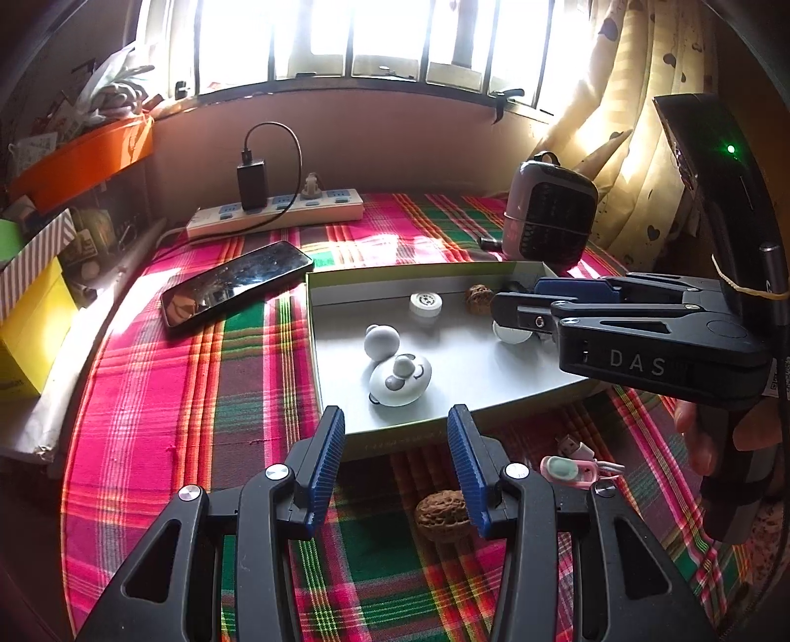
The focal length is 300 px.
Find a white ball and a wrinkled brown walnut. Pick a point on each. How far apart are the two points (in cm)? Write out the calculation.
White ball: at (382, 340), depth ≈ 20.9 cm
Wrinkled brown walnut: at (440, 515), depth ≈ 12.6 cm
Offset across the image ≈ 8.8 cm
Depth offset = 20.9 - 12.6 = 8.3 cm
Straight-line distance = sqrt(offset across the image^2 + depth offset^2) = sqrt(8.8^2 + 8.3^2) = 12.1 cm
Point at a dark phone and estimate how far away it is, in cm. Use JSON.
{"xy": [190, 304], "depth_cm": 23.8}
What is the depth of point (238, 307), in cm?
25.4
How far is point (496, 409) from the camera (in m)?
0.162
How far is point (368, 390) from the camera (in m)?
0.202
